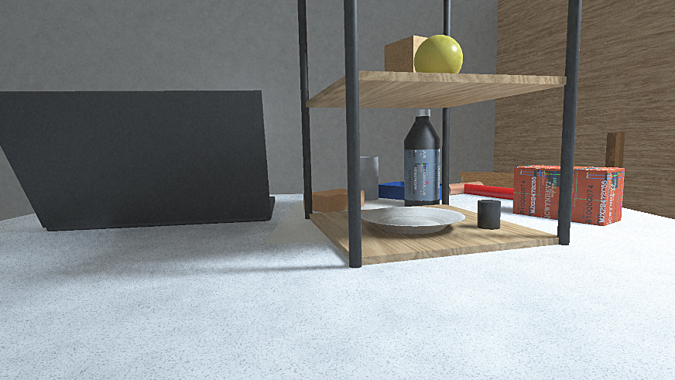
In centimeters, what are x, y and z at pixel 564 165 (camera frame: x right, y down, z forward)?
(26.8, -2.9, 44.6)

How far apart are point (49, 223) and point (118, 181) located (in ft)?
0.468

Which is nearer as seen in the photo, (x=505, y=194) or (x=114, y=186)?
(x=114, y=186)

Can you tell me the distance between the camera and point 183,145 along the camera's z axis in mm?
553

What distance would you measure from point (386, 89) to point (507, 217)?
0.338 meters

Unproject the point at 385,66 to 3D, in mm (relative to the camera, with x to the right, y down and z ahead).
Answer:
(75, -190, 586)

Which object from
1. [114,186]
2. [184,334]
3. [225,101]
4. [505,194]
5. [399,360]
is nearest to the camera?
[399,360]

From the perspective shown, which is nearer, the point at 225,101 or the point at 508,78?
the point at 508,78

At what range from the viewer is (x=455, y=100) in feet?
1.894

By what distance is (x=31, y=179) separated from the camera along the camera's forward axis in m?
0.554

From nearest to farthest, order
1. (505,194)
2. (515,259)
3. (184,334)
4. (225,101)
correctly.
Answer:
1. (184,334)
2. (515,259)
3. (225,101)
4. (505,194)

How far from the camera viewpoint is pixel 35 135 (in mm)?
518

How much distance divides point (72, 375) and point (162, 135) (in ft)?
1.263

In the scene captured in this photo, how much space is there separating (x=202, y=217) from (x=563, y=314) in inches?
20.73

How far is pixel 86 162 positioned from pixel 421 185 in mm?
553

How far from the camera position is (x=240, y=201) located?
62.1 cm

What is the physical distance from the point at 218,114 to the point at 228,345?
1.206ft

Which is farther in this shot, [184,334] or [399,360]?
[184,334]

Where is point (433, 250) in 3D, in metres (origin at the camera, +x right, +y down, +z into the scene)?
(0.105, 0.067, 0.418)

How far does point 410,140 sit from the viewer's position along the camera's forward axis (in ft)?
2.390

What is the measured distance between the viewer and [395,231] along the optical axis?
497 millimetres

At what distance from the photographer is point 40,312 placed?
0.303 m

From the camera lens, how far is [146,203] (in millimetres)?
600
